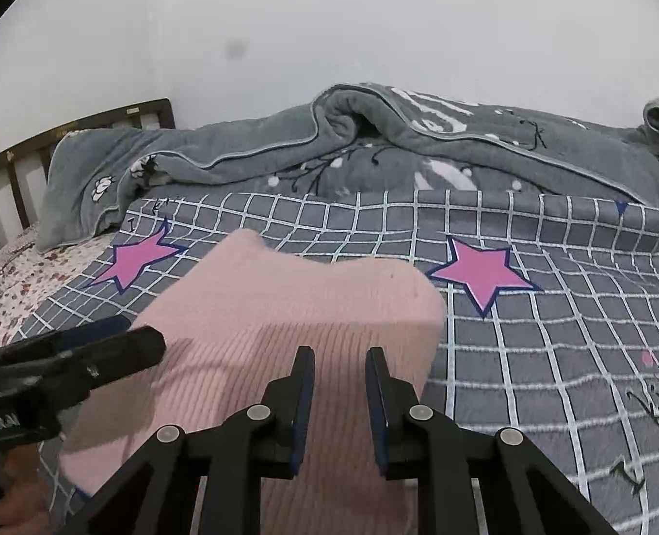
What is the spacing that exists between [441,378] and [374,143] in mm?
363

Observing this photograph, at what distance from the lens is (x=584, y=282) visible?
23.9cm

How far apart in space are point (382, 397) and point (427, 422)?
1.8cm

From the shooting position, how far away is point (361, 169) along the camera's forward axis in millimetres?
416

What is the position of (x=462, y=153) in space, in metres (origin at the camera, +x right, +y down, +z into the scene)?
(0.190, -0.166, 0.379)

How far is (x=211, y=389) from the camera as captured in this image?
0.116 meters

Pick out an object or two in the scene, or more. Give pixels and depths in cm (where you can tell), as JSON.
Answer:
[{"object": "rumpled grey blanket", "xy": [384, 144], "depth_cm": 42.8}, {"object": "wooden headboard", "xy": [51, 136]}]

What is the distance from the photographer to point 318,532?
70 millimetres

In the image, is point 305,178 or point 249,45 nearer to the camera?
point 305,178

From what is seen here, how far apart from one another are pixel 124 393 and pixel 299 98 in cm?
89.2

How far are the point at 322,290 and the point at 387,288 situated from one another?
4.5cm

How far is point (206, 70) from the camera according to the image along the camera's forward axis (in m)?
0.843

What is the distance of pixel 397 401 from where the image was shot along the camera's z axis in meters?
0.083

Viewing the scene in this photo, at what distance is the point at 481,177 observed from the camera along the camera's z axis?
0.366m

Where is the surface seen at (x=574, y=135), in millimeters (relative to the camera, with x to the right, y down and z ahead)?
(413, -233, 345)

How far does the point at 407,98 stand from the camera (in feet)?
1.641

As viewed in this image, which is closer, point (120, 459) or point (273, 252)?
point (120, 459)

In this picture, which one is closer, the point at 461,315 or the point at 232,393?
the point at 232,393
